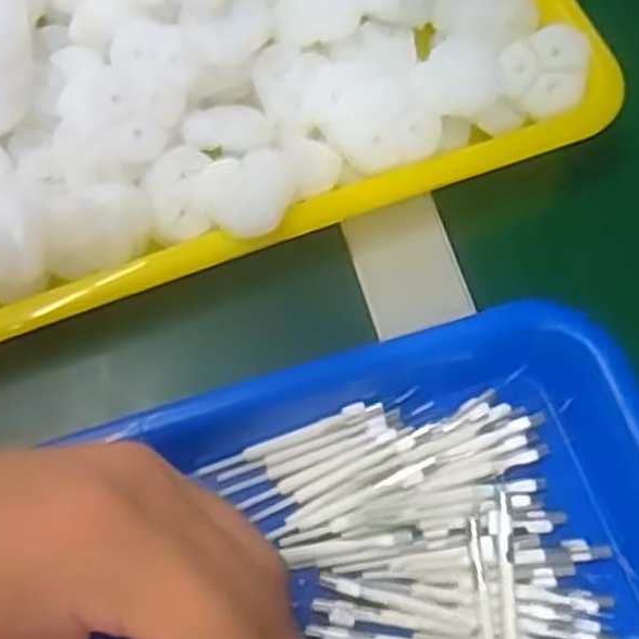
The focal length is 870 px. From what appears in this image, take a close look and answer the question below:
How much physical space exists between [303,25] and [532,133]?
102mm

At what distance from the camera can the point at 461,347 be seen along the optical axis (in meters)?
0.318

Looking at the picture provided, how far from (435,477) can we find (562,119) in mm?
151

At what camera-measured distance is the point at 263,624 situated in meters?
0.193

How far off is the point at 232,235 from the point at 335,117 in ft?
0.218

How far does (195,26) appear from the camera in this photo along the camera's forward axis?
0.332m

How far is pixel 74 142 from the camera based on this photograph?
327mm

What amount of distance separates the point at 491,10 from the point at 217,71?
4.57 inches

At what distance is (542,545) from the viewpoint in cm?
30.7

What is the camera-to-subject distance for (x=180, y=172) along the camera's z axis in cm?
33.3

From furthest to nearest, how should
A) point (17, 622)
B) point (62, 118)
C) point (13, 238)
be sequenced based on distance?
point (62, 118) > point (13, 238) > point (17, 622)

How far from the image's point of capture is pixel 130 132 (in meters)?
0.326

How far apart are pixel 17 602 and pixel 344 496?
13.9cm

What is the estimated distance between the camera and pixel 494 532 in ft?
0.983

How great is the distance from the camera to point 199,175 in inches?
13.04

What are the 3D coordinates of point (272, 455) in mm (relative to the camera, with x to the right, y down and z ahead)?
(-17, 49, 312)

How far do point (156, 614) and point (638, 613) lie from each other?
0.184m

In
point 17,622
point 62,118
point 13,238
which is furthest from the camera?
point 62,118

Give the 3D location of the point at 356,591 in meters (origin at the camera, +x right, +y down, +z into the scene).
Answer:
(0.012, 0.091, 0.294)

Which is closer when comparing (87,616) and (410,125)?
(87,616)

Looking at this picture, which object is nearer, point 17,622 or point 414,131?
point 17,622

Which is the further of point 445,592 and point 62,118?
point 62,118

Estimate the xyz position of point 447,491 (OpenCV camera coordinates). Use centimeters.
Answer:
(4.3, 5.9, 30.4)
